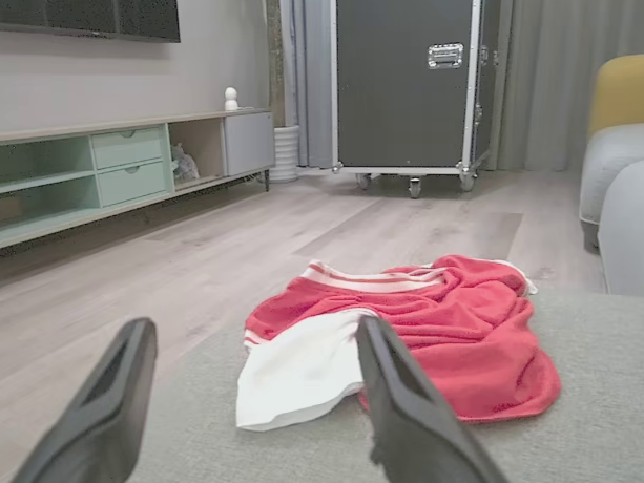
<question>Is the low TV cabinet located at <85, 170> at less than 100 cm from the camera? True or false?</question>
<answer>false</answer>
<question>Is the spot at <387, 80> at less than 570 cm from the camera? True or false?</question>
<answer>true</answer>
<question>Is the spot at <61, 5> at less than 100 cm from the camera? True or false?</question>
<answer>false</answer>
